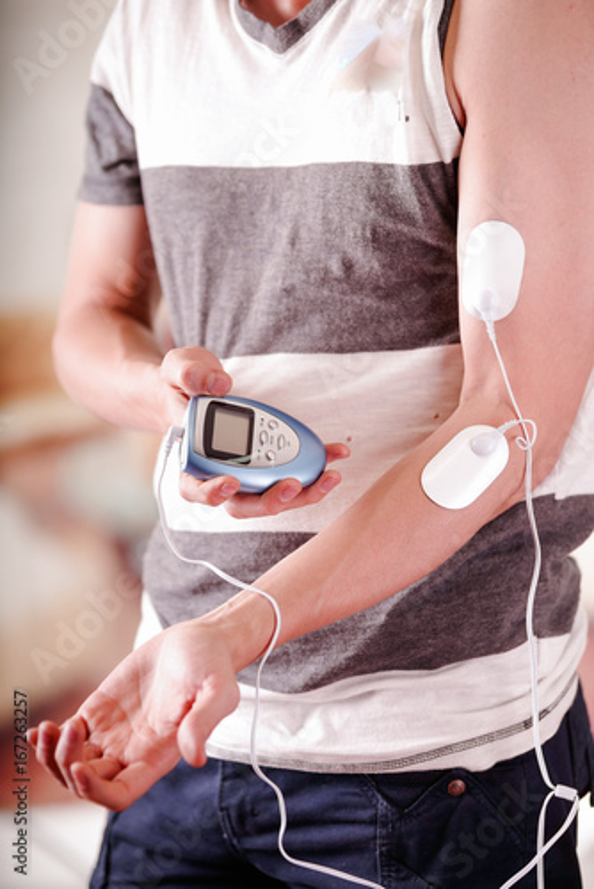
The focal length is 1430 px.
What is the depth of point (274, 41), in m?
1.129
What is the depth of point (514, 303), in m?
1.009
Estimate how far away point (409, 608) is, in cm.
108.0
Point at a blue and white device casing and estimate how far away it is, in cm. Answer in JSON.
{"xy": [248, 443], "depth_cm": 102.1}
